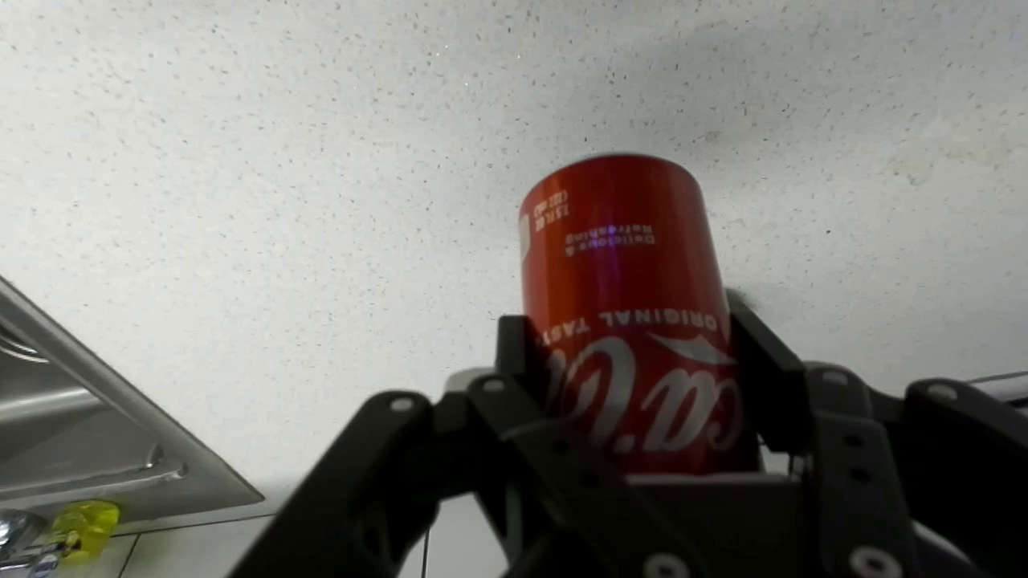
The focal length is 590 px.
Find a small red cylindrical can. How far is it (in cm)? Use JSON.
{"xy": [626, 306], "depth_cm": 14.4}
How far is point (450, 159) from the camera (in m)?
0.381
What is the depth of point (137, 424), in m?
0.599
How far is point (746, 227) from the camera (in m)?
0.421
